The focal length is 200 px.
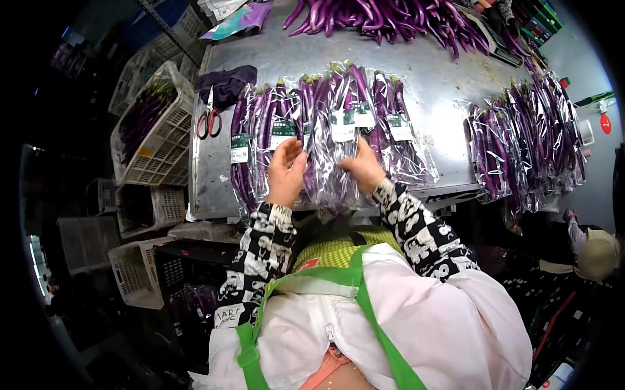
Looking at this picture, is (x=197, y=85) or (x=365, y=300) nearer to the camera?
(x=365, y=300)

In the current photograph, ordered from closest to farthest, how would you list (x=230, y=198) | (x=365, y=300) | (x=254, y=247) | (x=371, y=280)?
(x=365, y=300) → (x=371, y=280) → (x=254, y=247) → (x=230, y=198)

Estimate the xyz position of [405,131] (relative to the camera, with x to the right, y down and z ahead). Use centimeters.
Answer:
(21.8, -17.0, 48.5)

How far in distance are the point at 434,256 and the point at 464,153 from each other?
439 mm

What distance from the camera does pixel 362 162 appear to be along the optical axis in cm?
37.5

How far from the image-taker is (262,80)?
1.819ft

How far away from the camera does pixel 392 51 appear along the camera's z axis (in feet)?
1.866

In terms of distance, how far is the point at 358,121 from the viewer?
1.577ft

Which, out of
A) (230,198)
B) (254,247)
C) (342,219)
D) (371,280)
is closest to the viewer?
(371,280)

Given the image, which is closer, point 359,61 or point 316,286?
point 316,286

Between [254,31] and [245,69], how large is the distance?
29.1 centimetres

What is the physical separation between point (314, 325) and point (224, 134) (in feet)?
1.916

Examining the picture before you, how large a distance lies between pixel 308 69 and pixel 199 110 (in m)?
0.399

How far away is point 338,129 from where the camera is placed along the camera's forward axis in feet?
1.455

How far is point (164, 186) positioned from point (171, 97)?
2.131ft

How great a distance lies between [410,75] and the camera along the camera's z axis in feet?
1.819

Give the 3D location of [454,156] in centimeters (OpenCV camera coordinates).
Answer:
(42.1, -12.4, 54.1)

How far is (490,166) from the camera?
1.638 feet

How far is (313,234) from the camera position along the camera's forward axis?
1.319 meters

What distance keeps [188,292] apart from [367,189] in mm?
924

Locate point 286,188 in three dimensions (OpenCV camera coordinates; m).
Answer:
(-0.063, -0.010, 0.338)

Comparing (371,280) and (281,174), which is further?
(281,174)

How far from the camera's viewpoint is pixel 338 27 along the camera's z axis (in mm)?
559
